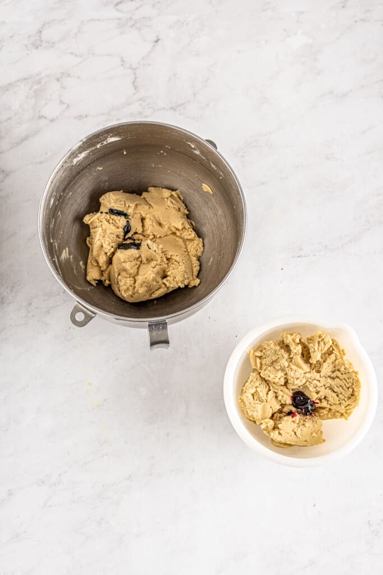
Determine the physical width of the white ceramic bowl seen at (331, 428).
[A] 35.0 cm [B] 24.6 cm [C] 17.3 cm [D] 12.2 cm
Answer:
[C]
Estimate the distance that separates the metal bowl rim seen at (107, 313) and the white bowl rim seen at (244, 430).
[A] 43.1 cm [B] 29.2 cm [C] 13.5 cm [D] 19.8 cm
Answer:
[D]
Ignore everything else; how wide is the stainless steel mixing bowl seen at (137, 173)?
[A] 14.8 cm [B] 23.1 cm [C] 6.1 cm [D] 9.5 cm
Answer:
[B]
